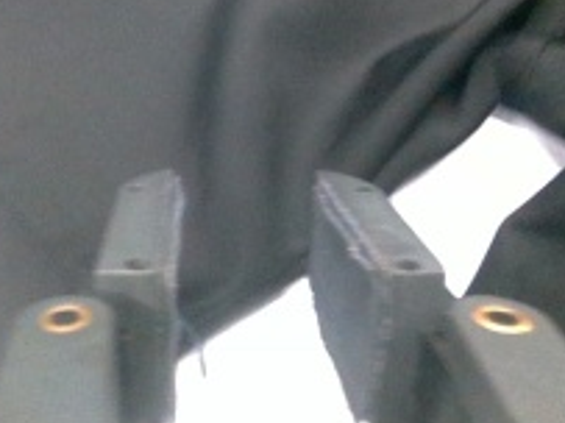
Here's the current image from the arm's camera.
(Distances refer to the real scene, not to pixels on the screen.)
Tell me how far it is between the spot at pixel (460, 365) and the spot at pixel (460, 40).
about 0.10 metres
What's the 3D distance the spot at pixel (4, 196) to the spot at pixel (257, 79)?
about 0.06 metres
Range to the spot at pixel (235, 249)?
about 0.11 metres
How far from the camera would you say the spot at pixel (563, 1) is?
about 0.14 metres
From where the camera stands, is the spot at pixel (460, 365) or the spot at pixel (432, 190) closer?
the spot at pixel (460, 365)
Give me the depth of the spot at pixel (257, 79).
about 0.14 metres
